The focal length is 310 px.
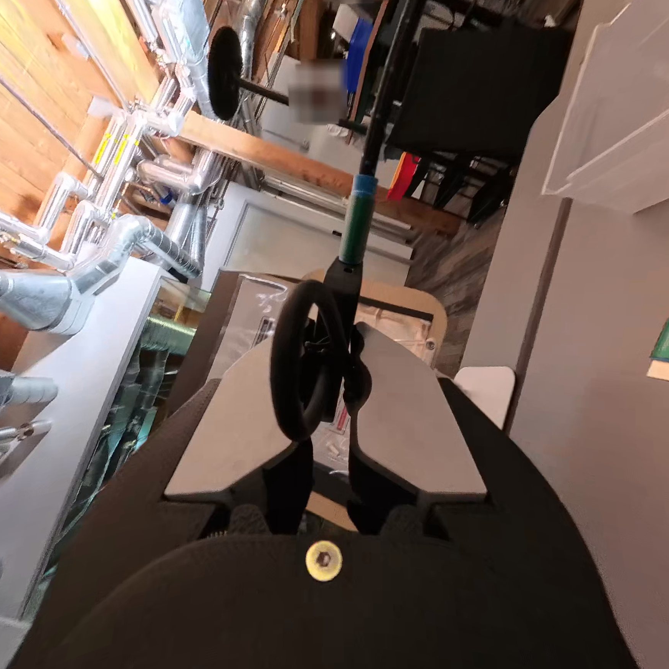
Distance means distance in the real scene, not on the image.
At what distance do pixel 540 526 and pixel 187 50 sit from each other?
11.670 feet

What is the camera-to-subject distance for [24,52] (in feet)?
7.115

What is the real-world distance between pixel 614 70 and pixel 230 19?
473.4 cm

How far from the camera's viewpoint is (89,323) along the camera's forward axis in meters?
2.559

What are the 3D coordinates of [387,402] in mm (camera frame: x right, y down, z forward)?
(15, 19, 85)

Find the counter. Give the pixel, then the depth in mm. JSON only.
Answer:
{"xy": [603, 456], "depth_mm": 284}

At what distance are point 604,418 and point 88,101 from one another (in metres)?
3.979

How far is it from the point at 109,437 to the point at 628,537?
4.066 metres

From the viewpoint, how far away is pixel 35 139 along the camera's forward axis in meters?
2.407

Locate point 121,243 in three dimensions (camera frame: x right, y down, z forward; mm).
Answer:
(-1676, -711, 2467)

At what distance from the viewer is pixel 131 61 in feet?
7.704

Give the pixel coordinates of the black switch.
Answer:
(340,296)

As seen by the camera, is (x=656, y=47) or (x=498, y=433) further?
(x=656, y=47)

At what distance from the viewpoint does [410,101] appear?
2.922 ft

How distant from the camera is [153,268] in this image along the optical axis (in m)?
2.666

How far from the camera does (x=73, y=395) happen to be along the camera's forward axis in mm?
2482

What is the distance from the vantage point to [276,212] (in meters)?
4.198

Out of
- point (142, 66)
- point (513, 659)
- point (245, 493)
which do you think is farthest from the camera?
point (142, 66)

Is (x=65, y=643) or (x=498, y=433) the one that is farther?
(x=498, y=433)
